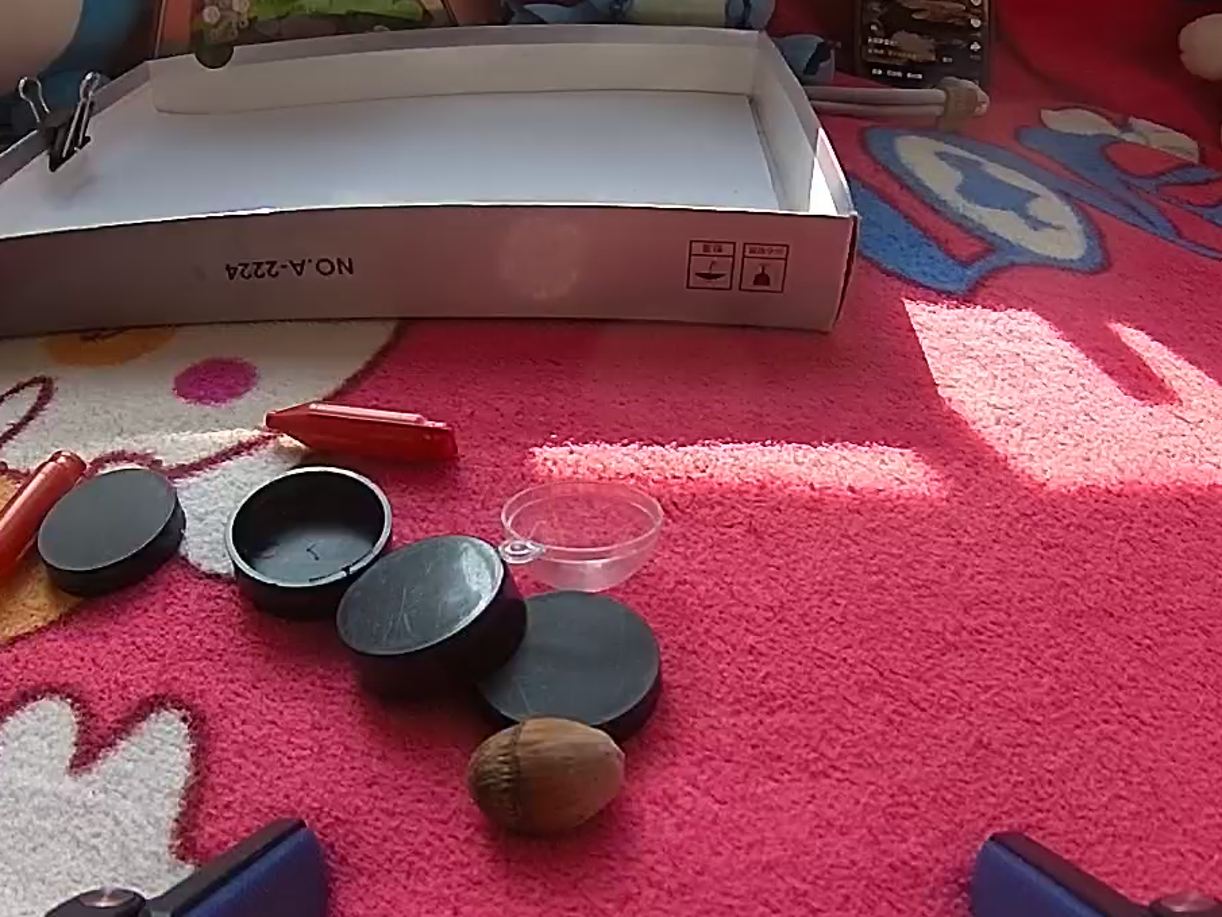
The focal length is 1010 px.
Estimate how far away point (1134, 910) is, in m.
0.095
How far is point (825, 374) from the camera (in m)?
0.254
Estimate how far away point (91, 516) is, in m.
0.192
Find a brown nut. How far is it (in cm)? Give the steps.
Position in the image: (546, 774)
Edge pixels: (467, 777), (624, 777)
Size in pixels = 624 - 467 = 157 px
Actual size ≈ 2.4 cm
Depth = focal length × actual size / size in pixels = 1010 × 2.4 / 157 = 15.4 cm
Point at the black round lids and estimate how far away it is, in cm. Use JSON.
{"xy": [431, 616], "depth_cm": 16.9}
